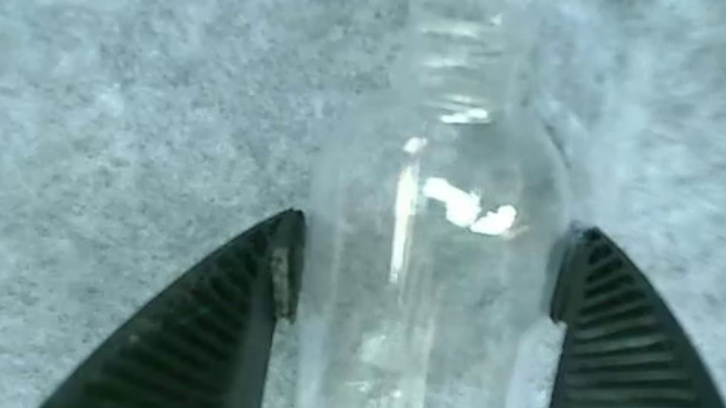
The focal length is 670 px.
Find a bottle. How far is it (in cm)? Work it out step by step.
Pixel: (438, 219)
Edges: (309, 219), (556, 240)
Apparent size = √((556 − 309)² + (240 − 219)²) = 248 px
Actual size ≈ 4.5 cm
Distance from the camera = focal length × actual size ÷ apparent size = 670 × 4.5 ÷ 248 = 12.2 cm
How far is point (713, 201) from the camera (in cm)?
12.9
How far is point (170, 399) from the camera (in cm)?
8.3
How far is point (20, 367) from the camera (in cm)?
15.5
